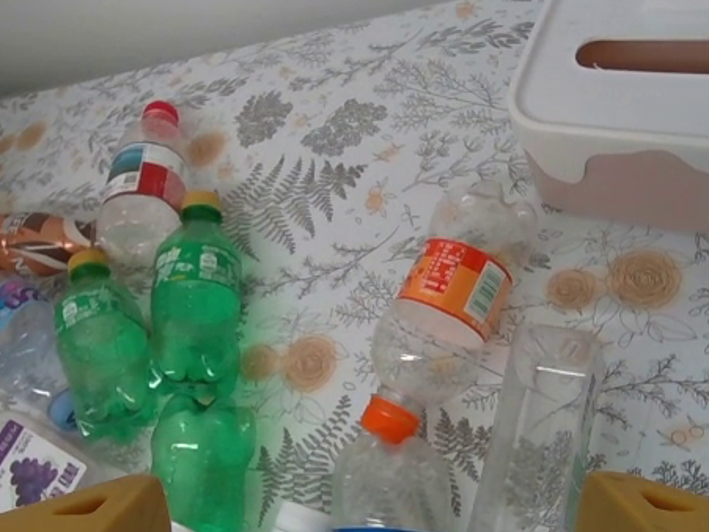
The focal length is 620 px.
<question>The orange label less wide than 5in?</question>
<answer>yep</answer>
<question>What's the distance to the orange label from the camera position, in inches?</question>
<answer>13.4</answer>
<question>So how far is the tissue box near column 687, row 98 from the white cap near column 302, row 528, in inches?</question>
<answer>11.6</answer>
<question>How far back from the lens is the tissue box, in inches?</question>
<answer>12.1</answer>
